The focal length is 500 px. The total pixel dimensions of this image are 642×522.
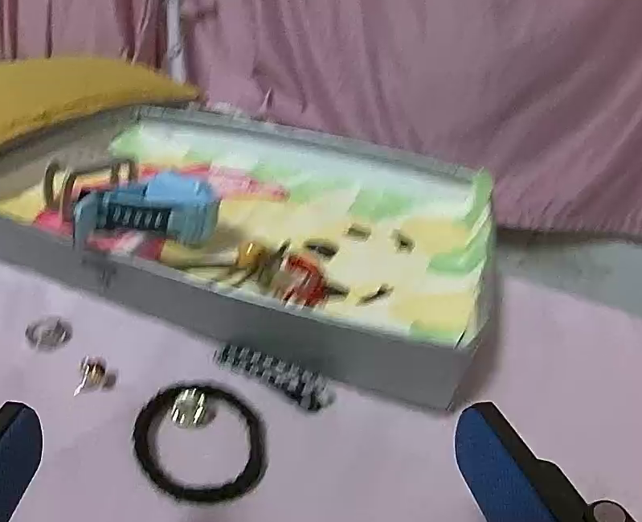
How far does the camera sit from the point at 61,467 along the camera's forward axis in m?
0.163

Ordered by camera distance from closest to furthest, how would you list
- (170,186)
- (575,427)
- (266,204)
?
(575,427), (170,186), (266,204)

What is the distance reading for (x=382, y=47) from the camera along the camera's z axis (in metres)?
1.236

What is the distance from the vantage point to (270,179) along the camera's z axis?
417 mm

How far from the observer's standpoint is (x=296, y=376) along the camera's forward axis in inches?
8.75

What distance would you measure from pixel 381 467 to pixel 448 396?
0.145ft

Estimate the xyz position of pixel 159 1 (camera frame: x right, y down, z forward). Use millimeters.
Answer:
(-477, -819, 1334)

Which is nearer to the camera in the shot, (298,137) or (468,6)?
(298,137)

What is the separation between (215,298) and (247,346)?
1.14 inches

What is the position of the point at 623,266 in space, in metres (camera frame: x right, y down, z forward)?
(0.903, 0.013, 1.268)

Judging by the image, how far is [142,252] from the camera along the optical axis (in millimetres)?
286

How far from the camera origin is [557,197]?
1.221 m

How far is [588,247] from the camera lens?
1.290 meters

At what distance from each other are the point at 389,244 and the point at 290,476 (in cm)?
19.6

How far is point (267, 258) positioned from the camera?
0.269 metres

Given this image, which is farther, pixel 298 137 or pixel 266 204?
pixel 298 137

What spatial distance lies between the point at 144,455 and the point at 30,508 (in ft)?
0.169

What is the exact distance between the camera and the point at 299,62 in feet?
4.427

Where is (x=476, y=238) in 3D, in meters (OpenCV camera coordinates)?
(0.104, -0.015, 0.320)

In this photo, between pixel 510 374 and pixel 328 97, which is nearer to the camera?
pixel 510 374

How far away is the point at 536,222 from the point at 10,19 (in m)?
2.091

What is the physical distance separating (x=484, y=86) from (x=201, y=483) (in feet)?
4.037

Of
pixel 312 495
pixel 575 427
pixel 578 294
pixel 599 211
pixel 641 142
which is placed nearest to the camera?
pixel 312 495
